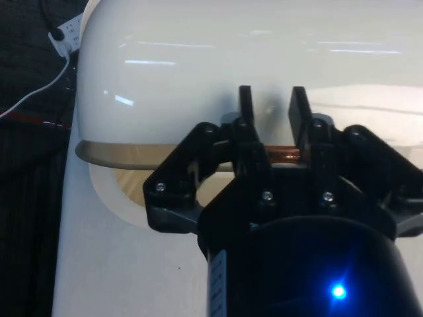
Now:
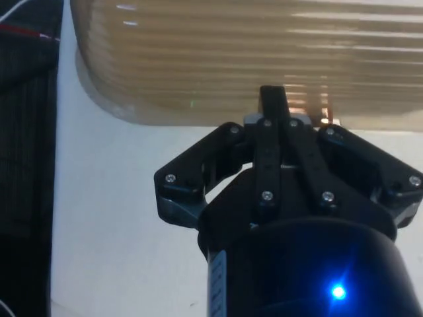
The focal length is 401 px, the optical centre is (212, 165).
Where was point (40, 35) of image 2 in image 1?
[44, 122]
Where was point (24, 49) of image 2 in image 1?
[29, 135]
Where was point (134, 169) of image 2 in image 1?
[130, 256]
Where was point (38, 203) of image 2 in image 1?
[33, 281]
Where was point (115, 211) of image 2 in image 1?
[111, 295]
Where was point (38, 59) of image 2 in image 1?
[42, 143]
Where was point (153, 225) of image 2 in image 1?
[147, 309]
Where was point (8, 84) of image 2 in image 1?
[14, 172]
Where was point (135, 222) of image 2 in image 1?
[130, 306]
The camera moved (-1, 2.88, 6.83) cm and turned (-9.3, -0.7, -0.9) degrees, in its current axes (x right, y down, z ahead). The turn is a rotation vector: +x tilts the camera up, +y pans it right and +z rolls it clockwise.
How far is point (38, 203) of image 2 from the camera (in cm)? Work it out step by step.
In image 1: (33, 281)
Lens distortion: small
With the camera's turn undone = (33, 281) rotated by (9.3, 0.7, 0.9) degrees = (43, 210)
Shift in y = 210 - 203 = 7 px, too small to triangulate
Estimated depth ≈ 139.2 cm
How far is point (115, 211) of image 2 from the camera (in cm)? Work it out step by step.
In image 1: (111, 295)
Lens distortion: small
With the camera's turn undone = (111, 295) rotated by (9.3, 0.7, 0.9) degrees = (118, 224)
Shift in y = 224 - 211 = 13 px
Pixels from centre = 224 - 165 = 59 px
Depth = (focal length · move down - pixels from centre · move ahead) / shift = (401 · 2.88 - 59 · 6.83) / 13 = (1154.88 - 402.97) / 13 = 751.91 / 13 = 57.8 cm
